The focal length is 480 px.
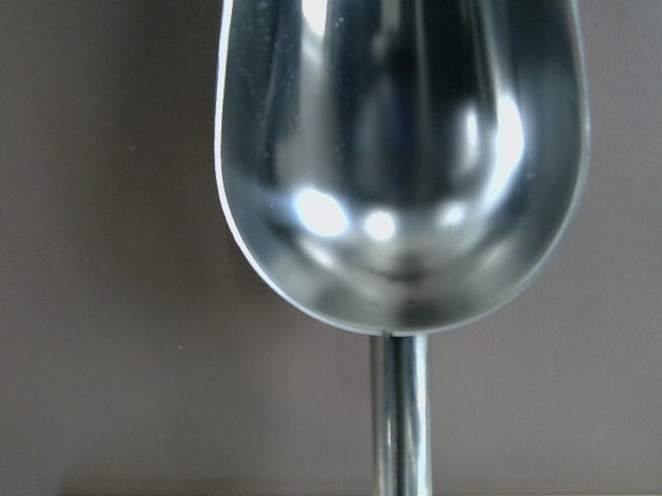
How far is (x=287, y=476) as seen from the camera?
0.210 metres

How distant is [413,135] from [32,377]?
0.178 metres

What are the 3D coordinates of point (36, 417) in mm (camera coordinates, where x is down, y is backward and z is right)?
(73, -202, -125)

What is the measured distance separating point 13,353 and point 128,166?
0.095m

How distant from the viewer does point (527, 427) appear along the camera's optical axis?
7.86 inches

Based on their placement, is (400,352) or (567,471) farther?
(567,471)

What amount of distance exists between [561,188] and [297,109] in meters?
0.082

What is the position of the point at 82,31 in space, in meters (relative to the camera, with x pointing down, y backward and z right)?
(-0.068, -0.150, -0.079)

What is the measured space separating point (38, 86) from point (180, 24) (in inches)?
2.04

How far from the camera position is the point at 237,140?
13.5 centimetres

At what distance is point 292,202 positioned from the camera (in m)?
0.140

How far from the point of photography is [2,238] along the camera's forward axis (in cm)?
17.4

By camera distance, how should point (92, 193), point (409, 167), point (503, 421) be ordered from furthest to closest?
point (503, 421) > point (92, 193) > point (409, 167)

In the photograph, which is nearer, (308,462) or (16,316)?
(16,316)

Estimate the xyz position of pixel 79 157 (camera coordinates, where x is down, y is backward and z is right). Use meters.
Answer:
(-0.031, -0.164, -0.087)

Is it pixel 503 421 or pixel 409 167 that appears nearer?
pixel 409 167

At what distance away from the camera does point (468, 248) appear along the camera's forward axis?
14.4 centimetres

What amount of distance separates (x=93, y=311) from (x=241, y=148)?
9.8 cm

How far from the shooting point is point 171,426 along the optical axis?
0.202 metres

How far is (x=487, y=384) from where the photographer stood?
0.632 feet

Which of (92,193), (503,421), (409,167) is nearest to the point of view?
(409,167)

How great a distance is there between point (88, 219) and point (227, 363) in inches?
2.95

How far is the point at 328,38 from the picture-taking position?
131mm
